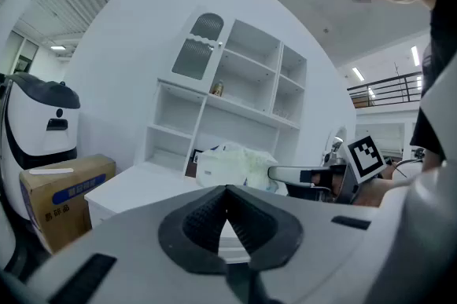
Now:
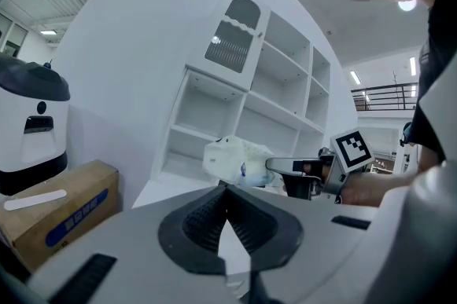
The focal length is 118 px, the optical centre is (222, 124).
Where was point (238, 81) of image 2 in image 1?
[199, 87]
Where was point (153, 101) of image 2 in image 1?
[143, 107]
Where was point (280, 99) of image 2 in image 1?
[254, 99]
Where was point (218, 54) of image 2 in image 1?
[183, 67]
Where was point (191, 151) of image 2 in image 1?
[172, 147]
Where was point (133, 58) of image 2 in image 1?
[127, 74]
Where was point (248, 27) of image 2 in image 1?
[209, 40]
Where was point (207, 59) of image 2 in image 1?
[173, 72]
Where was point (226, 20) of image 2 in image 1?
[191, 37]
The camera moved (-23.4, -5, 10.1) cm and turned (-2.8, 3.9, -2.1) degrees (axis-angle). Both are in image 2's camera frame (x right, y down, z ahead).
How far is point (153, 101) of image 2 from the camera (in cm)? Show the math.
In image 1: (143, 107)
Lens distortion: too large to triangulate
Depth by eye ≈ 63.5 cm
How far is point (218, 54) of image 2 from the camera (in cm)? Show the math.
In image 1: (183, 67)
Lens distortion: too large to triangulate
Depth by eye ≈ 47.8 cm
